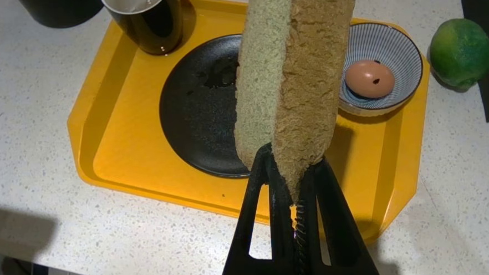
From the camera's viewpoint, on which side of the lime is the egg at (x=370, y=79) not located: right or left?
Right
With the camera looking straight north, which compass direction, west or east, leads from the lime toward the egg at (x=370, y=79)?
West
